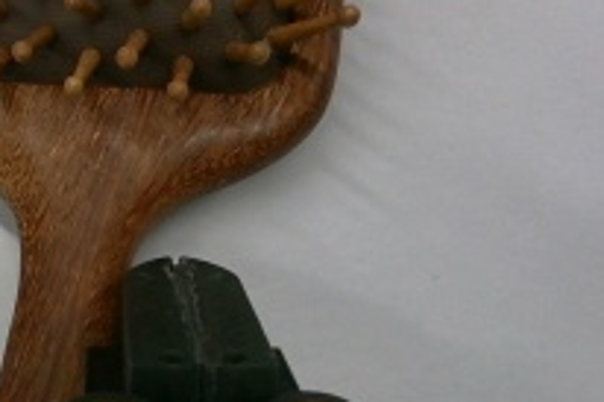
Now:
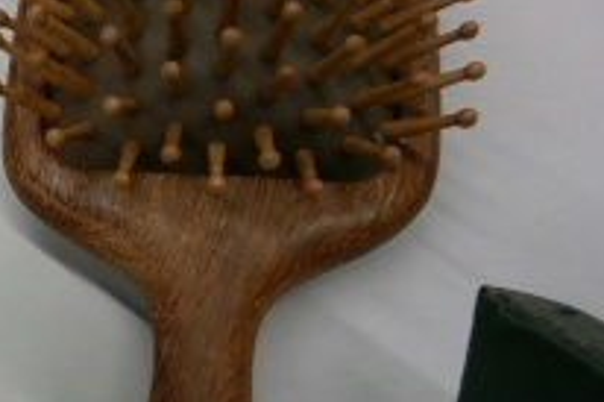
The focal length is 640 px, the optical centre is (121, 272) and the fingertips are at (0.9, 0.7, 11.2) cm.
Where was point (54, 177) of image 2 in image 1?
out of view
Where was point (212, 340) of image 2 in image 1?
[76, 258]
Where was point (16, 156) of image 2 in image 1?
out of view
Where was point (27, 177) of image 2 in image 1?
out of view
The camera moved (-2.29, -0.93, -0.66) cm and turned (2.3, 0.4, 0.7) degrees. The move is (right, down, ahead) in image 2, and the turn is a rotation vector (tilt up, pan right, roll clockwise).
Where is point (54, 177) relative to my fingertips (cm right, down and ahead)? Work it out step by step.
Same point in image 1: out of view, so can't triangulate
Depth: about 11.7 cm
Right of the camera = (x - centre x) * depth / focal length = (54 - 121) * 11.7 / 640 = -1.2 cm
Down from the camera = (y - centre y) * depth / focal length = (177 - 272) * 11.7 / 640 = -1.7 cm
From the fingertips = (right, down, depth) - fingertips = (-1.2, -1.7, 11.7) - (0.9, 0.7, 11.2) = (-2.1, -2.4, 0.5) cm
Between the fingers? no
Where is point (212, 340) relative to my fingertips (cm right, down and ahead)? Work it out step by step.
Same point in image 1: (76, 258)
Lens distortion: small
Without the rotation = (76, 258) rotated by (-2.3, -0.4, -0.7) degrees = (71, 284)
Shift in x = 71 - 212 = -141 px
Pixels from centre = 71 - 121 = -50 px
Depth = (focal length * move right - pixels from centre * move ahead) / shift = (640 * (-2.29) - (-50) * (-0.66)) / (-141) = (-1465.6 - 33) / (-141) = -1498.6 / (-141) = 10.6 cm
Right of the camera = (x - centre x) * depth / focal length = (212 - 121) * 10.6 / 640 = 1.5 cm
Down from the camera = (y - centre y) * depth / focal length = (340 - 272) * 10.6 / 640 = 1.1 cm
From the fingertips = (right, down, depth) - fingertips = (1.5, 1.1, 10.6) - (0.9, 0.7, 11.2) = (0.6, 0.4, -0.6) cm
Between the fingers? yes
